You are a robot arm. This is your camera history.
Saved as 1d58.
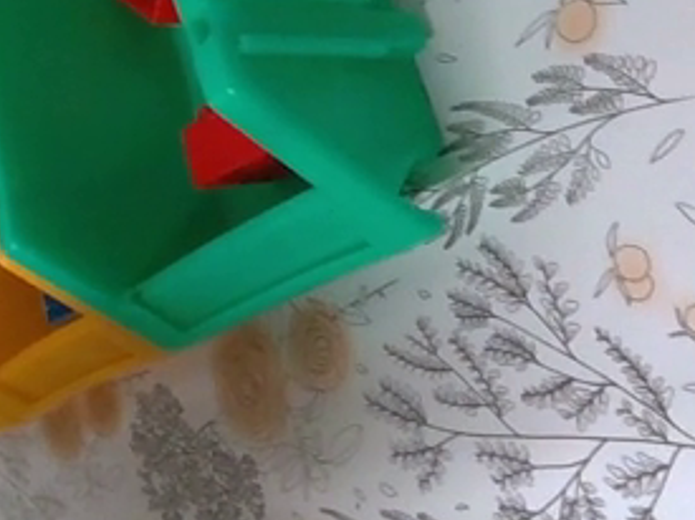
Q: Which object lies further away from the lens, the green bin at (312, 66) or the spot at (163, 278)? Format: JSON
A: {"value": "spot at (163, 278)"}
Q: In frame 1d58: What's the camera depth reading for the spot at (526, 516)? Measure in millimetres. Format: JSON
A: {"value_mm": 271}
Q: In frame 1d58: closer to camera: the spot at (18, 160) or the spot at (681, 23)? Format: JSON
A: {"value": "spot at (681, 23)"}
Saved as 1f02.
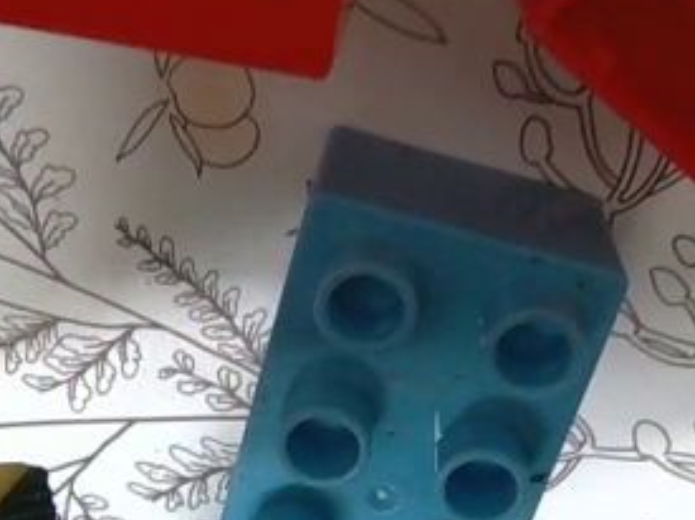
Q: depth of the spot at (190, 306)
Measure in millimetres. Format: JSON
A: {"value_mm": 120}
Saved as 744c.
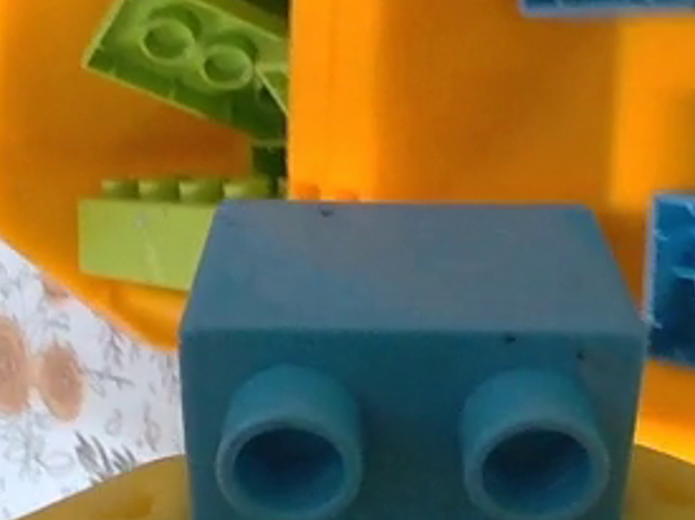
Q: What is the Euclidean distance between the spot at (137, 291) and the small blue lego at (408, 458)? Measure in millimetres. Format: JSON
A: {"value_mm": 198}
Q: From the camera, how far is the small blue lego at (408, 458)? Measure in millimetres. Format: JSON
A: {"value_mm": 72}
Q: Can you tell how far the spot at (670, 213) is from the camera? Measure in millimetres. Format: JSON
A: {"value_mm": 177}
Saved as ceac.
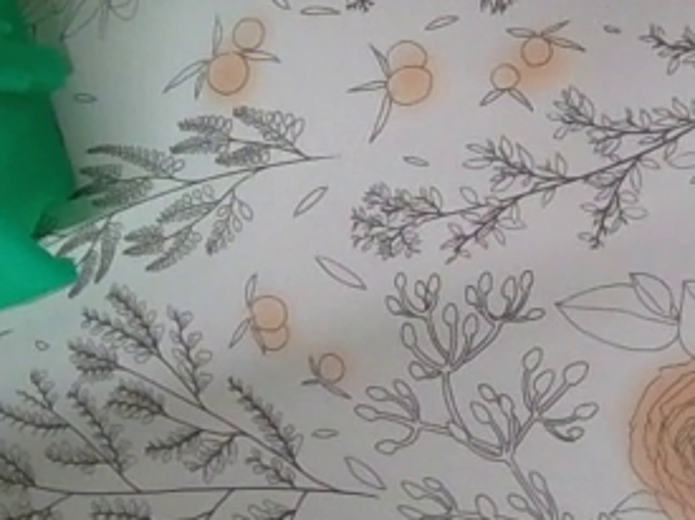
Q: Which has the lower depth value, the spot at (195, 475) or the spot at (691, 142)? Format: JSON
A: {"value": "spot at (691, 142)"}
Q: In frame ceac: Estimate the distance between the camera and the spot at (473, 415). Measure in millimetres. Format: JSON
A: {"value_mm": 230}
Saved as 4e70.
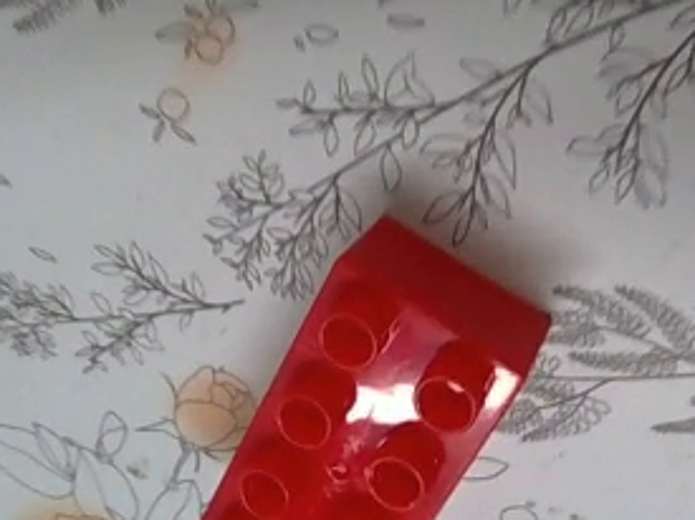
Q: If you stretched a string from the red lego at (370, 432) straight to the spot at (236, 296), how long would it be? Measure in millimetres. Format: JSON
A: {"value_mm": 39}
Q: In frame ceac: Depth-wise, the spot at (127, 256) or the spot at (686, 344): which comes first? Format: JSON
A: {"value": "spot at (686, 344)"}
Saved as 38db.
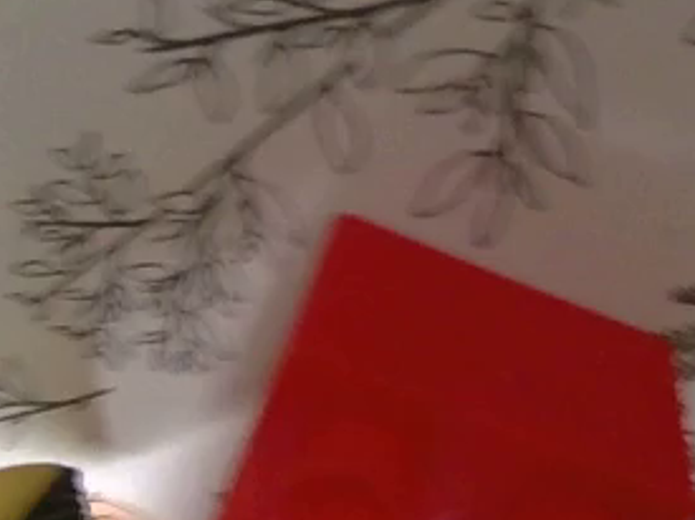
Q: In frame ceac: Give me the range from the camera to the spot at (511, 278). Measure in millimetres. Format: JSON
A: {"value_mm": 223}
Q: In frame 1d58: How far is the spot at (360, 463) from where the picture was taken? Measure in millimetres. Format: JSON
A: {"value_mm": 317}
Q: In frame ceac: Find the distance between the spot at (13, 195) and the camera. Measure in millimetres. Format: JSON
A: {"value_mm": 229}
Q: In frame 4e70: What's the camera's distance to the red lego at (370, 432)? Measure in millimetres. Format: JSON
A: {"value_mm": 151}
